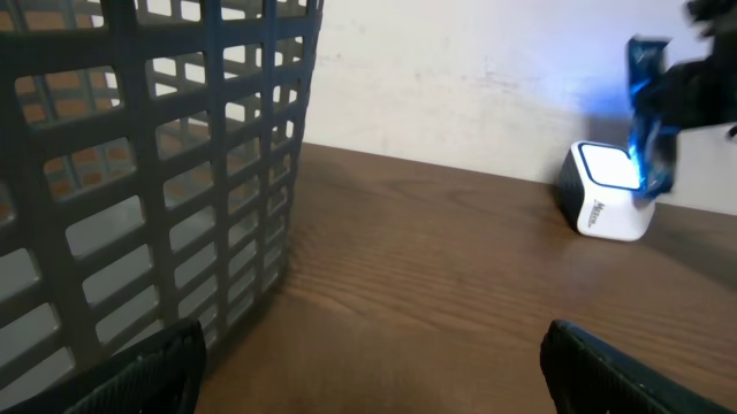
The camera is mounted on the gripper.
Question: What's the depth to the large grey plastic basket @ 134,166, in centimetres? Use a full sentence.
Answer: The distance from the camera to the large grey plastic basket @ 134,166 is 12.5 centimetres.

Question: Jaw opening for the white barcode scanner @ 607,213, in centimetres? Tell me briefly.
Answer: Measured across, the white barcode scanner @ 607,213 comes to 10.4 centimetres.

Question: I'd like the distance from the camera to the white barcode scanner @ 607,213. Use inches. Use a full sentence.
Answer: The white barcode scanner @ 607,213 lies at roughly 18.0 inches from the camera.

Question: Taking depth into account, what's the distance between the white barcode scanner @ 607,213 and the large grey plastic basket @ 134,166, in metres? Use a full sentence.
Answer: The distance from the white barcode scanner @ 607,213 to the large grey plastic basket @ 134,166 is 0.499 metres.

